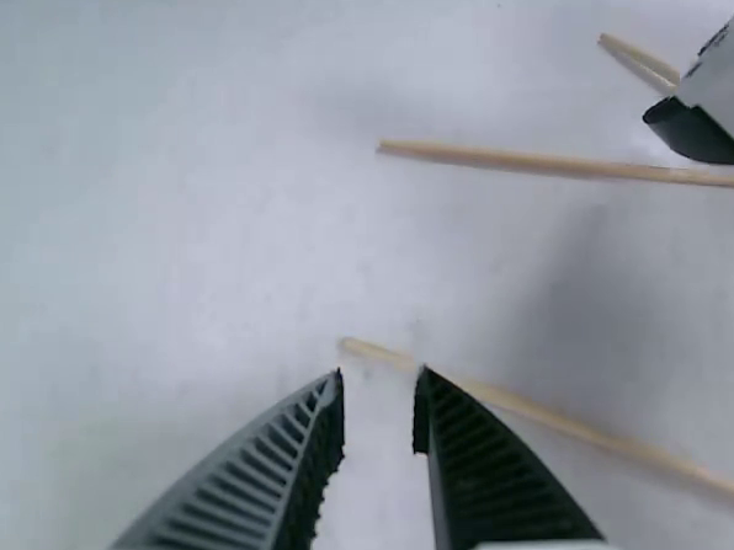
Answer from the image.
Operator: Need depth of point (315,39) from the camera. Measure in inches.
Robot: 12.9 in from the camera.
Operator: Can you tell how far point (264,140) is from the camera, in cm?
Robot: It's 29.3 cm away.
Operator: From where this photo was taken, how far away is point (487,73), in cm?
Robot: The camera is 29.2 cm from point (487,73).
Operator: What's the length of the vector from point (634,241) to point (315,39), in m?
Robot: Just about 0.212 m.
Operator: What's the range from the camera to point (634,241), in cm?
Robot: I'd estimate 22.8 cm.
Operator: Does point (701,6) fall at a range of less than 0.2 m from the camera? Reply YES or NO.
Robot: NO.
